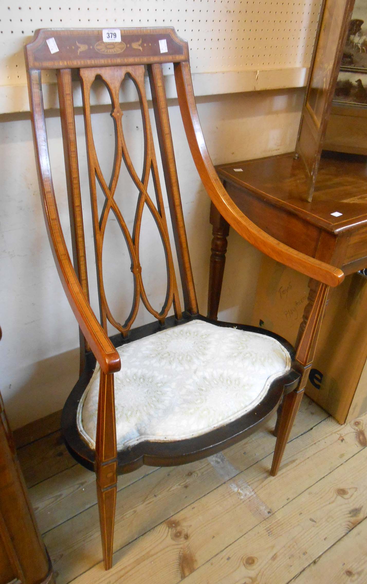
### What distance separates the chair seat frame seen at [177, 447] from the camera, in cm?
About 115.6 cm

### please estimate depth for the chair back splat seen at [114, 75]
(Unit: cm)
About 126.5 cm

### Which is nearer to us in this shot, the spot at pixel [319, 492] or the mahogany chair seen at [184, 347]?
The mahogany chair seen at [184, 347]

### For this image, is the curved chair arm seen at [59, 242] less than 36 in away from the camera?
No

